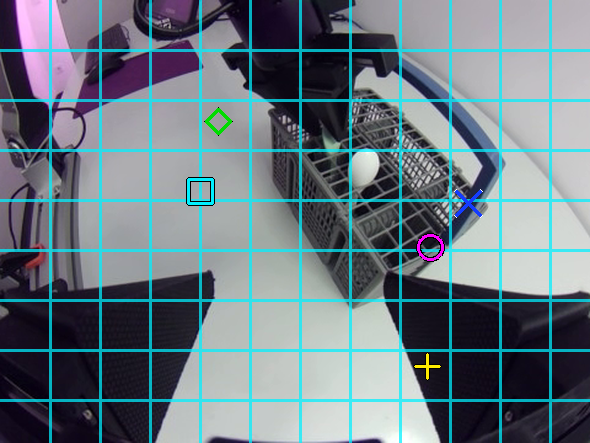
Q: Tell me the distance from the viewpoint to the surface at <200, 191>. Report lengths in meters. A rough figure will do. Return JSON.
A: {"value_m": 0.38}
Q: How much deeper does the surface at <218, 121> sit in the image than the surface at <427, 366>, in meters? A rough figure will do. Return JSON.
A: {"value_m": 0.39}
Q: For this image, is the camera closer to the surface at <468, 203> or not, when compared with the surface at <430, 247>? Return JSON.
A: {"value": true}
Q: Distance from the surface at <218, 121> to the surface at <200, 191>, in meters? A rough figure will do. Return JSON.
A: {"value_m": 0.16}
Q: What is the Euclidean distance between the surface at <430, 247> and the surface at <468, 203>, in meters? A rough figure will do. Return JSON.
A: {"value_m": 0.05}
